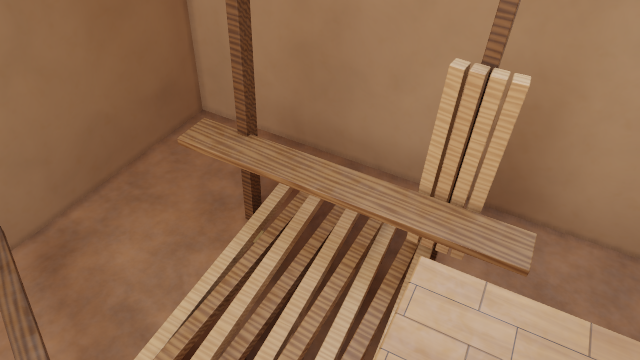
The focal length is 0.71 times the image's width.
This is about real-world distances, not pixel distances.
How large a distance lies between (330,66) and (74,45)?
117.5 cm

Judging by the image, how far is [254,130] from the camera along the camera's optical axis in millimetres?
1936

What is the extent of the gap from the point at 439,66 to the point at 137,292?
1.641 meters

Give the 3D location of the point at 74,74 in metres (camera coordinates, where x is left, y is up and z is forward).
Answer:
(1.095, 0.470, 2.038)

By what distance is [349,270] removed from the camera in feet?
5.886

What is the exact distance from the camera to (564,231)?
2266 millimetres

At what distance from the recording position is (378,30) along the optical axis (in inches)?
82.81

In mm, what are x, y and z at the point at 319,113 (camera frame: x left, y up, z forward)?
(3, 371, 2548)

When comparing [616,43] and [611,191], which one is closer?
[616,43]

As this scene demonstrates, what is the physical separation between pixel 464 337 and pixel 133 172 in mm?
2059

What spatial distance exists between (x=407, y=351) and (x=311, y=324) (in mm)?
754

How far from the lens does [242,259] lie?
1.832m

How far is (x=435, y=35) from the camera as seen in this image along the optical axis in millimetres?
1996

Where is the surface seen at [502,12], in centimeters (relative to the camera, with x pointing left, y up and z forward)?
(-50.7, 46.5, 127.0)

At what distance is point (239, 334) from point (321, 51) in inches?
55.70

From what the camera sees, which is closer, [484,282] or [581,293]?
[484,282]

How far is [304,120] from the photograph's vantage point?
2629mm

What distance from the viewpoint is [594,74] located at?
1.796 metres

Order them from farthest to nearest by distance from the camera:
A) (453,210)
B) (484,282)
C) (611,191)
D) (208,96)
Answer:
(208,96), (611,191), (453,210), (484,282)

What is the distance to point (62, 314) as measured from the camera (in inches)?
71.61

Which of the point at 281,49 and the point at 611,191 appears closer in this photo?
the point at 611,191

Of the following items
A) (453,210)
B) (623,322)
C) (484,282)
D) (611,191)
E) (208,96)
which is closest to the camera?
(484,282)

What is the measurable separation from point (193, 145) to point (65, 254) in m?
0.808
